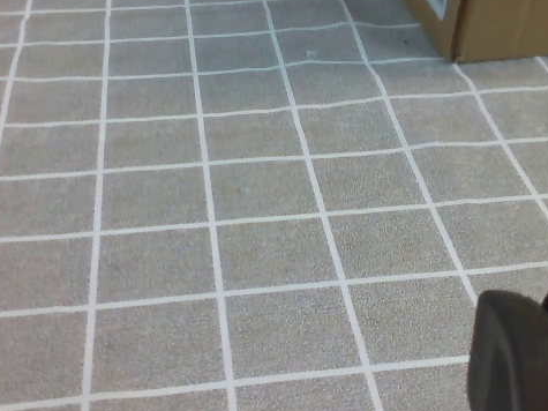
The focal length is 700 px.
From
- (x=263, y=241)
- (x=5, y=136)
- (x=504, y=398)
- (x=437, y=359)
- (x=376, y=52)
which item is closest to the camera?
(x=504, y=398)

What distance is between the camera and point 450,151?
1.114 ft

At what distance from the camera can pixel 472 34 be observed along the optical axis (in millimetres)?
383

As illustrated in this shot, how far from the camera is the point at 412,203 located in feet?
1.025

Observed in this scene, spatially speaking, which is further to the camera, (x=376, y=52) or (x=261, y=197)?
(x=376, y=52)

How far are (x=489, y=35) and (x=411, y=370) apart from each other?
215mm

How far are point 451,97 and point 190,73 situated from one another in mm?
141

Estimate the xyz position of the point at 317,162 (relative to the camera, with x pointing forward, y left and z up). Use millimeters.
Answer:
(331, -21, 21)

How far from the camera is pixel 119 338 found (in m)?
0.256

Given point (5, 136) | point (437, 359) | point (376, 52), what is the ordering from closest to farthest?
1. point (437, 359)
2. point (5, 136)
3. point (376, 52)

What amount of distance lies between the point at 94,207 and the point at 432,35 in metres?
0.224

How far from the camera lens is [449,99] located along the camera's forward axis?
1.216 feet

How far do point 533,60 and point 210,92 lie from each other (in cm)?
18.4

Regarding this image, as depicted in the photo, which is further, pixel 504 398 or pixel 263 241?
pixel 263 241

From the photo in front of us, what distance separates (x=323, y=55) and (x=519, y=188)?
13.9 centimetres

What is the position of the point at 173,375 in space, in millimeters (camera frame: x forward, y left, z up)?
(245, 35, -60)

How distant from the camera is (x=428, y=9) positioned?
0.411 meters

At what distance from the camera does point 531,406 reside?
0.075 meters

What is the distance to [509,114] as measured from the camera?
36.2 centimetres

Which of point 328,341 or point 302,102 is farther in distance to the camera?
point 302,102

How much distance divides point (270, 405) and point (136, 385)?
47mm

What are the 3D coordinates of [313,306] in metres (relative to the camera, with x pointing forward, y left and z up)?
(0.269, -0.015, -0.039)

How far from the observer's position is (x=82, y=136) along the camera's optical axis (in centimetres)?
34.3
